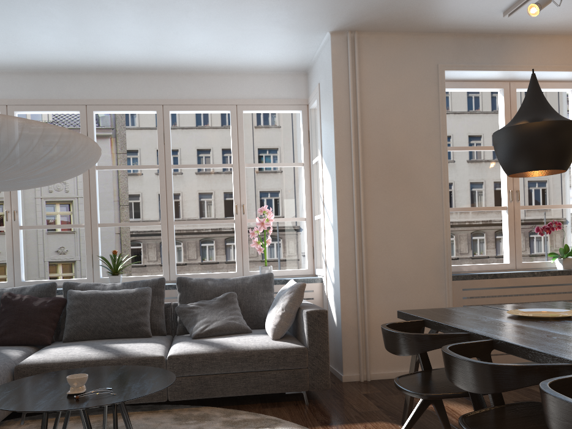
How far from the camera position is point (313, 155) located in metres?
16.4

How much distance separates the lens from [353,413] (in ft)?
11.2

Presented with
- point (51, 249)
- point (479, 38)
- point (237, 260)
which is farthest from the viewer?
point (51, 249)

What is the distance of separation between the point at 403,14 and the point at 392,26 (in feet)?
0.69

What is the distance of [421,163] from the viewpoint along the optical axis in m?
4.48

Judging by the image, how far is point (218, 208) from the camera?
59.1 meters

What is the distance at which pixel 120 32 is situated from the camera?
13.9 feet

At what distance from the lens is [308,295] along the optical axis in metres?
4.89

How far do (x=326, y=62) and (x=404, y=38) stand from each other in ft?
2.13

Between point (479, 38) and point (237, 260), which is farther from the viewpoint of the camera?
point (237, 260)

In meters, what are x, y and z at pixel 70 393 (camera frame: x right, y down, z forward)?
(-0.92, 0.77, 2.25)

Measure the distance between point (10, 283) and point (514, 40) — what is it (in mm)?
4851

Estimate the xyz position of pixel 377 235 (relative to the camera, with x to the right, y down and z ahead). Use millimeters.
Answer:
(737, 170, 4376)

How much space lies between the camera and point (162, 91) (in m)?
5.15

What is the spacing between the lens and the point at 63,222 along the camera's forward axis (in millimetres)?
58275

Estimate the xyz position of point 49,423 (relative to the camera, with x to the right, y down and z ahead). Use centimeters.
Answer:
(-152, 134, 336)

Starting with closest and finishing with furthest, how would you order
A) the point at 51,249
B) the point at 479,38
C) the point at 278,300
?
1. the point at 278,300
2. the point at 479,38
3. the point at 51,249

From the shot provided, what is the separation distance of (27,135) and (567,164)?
251 centimetres

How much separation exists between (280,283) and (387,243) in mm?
1066

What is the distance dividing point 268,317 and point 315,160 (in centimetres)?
175

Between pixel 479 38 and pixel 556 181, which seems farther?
pixel 556 181

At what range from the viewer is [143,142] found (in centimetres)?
6006

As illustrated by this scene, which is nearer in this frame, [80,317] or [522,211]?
[80,317]
